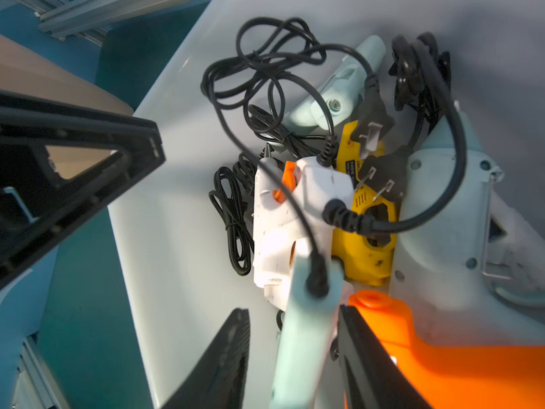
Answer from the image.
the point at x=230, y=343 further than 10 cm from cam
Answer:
No
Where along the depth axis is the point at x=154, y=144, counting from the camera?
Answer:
Roughly 10.4 cm
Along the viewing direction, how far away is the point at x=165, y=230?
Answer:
Roughly 20.5 cm
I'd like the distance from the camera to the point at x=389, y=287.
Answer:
Roughly 13.9 cm
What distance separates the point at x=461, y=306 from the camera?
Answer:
Roughly 10.7 cm
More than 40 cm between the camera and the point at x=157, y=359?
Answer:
No
